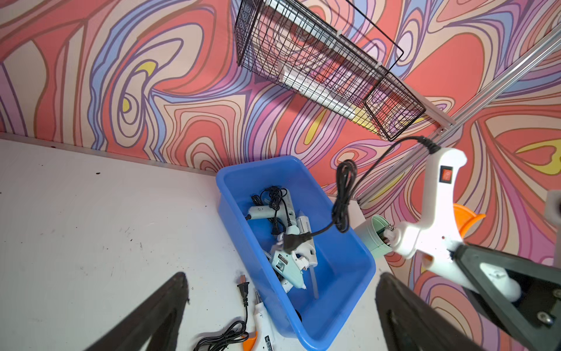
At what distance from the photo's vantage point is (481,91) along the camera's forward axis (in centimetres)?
62.6

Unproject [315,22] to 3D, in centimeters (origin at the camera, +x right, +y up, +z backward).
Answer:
(6.2, 25.9, -36.2)

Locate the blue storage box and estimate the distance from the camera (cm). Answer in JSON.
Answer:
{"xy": [343, 274], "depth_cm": 58.3}

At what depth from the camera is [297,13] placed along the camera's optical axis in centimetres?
35.4

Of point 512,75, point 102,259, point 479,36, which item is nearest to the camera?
point 102,259

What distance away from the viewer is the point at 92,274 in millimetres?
341

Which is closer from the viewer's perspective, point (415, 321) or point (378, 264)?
point (415, 321)

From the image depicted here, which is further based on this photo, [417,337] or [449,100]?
[449,100]

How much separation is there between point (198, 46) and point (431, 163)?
44.6cm

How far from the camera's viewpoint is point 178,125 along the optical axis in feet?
1.66

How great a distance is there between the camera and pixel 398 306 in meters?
0.08

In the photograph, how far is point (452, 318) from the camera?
611 mm

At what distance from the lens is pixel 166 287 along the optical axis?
8.2cm

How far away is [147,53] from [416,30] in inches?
23.73

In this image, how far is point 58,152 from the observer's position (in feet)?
1.43

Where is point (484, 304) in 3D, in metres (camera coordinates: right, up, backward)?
(0.194, -0.119, -0.187)

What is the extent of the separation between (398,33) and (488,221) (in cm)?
57.1

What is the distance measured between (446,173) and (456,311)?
0.69m
